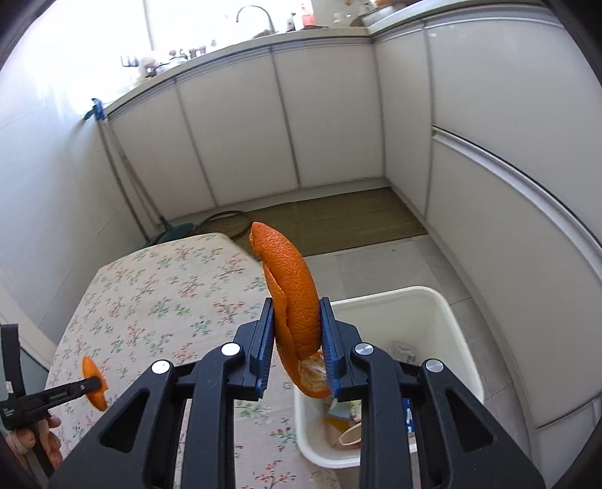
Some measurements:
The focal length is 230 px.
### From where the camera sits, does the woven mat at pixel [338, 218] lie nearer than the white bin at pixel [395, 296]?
no

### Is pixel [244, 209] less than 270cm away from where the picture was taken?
yes

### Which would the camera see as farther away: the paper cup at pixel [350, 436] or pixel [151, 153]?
pixel [151, 153]

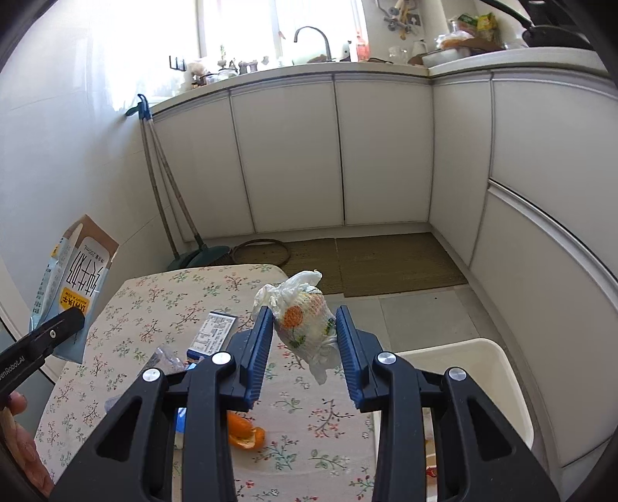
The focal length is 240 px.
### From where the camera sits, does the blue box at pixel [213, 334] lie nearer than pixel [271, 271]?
yes

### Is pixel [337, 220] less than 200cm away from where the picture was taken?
yes

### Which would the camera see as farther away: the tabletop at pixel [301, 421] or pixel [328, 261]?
pixel [328, 261]

